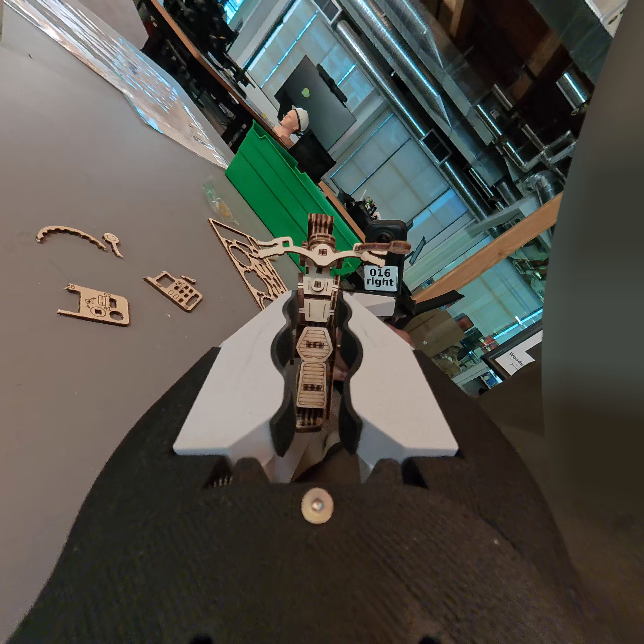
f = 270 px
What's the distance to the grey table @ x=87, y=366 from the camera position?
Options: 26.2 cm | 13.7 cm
13.7 cm
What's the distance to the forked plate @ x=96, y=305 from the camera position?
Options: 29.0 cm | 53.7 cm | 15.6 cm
15.6 cm
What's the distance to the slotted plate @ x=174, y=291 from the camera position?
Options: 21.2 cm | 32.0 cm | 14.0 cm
21.2 cm
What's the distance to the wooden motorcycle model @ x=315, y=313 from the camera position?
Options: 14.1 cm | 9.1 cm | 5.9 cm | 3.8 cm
14.1 cm
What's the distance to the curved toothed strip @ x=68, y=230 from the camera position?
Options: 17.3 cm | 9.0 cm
17.3 cm
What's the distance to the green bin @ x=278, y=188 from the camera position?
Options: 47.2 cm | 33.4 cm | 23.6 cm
47.2 cm
